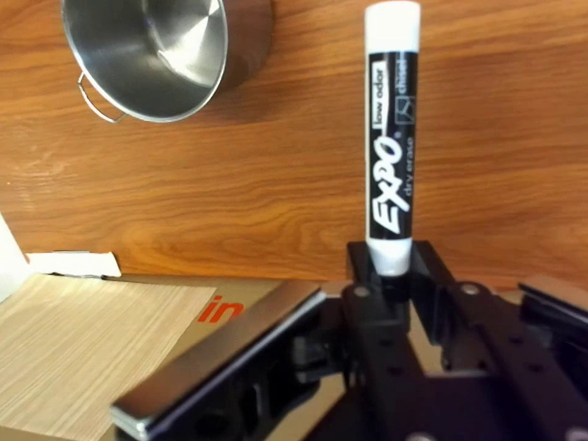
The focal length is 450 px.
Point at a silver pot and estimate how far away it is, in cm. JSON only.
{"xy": [163, 51], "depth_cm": 29.9}
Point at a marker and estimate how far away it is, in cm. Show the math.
Location: (392, 20)
Edges: (365, 138), (414, 138)
Apparent size = 414 - 365 = 49 px
Physical size: about 1.6 cm
Depth = focal length * physical size / apparent size = 450 * 1.6 / 49 = 14.7 cm
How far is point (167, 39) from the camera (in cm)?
29.6
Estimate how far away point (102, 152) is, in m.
0.364
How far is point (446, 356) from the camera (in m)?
0.127
